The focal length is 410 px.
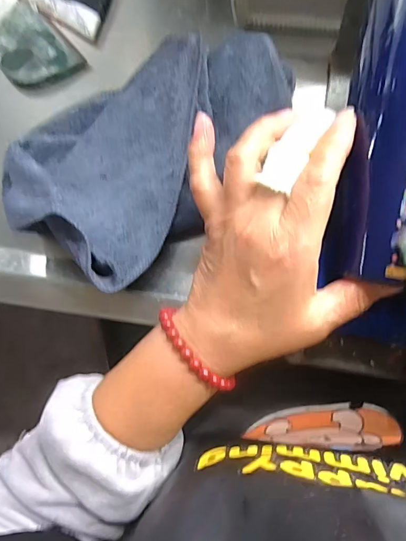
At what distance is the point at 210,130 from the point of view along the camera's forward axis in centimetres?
24.6

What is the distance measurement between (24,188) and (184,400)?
0.20m

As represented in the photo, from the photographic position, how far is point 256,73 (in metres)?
0.30

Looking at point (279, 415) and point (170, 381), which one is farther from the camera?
point (279, 415)

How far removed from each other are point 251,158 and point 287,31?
19.4 centimetres

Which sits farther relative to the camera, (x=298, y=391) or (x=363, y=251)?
(x=298, y=391)

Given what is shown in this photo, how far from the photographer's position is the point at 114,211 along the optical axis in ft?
1.03

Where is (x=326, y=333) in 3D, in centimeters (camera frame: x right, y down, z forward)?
(7.1, 3.7, 22.6)

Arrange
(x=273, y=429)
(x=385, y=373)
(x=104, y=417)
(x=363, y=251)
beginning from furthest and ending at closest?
(x=273, y=429) > (x=385, y=373) > (x=104, y=417) > (x=363, y=251)

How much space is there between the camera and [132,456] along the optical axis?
0.824 ft

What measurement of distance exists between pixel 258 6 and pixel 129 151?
157 millimetres

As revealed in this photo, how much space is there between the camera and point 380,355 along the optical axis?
28.4 cm

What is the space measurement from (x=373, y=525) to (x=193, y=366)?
0.406 feet

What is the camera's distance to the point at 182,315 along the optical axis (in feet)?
0.82

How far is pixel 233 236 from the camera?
0.741 feet

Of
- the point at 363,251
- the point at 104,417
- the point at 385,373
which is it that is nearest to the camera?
the point at 363,251

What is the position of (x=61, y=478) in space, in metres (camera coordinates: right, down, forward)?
(-0.084, 0.124, 0.241)

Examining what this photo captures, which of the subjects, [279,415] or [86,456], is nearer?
[86,456]

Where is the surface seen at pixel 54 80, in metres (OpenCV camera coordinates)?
(-0.125, -0.160, 0.382)

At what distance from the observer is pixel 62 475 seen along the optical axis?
241 millimetres

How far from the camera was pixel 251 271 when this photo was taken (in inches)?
8.60

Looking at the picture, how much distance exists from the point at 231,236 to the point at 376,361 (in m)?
0.15

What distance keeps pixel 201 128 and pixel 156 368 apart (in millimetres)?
142
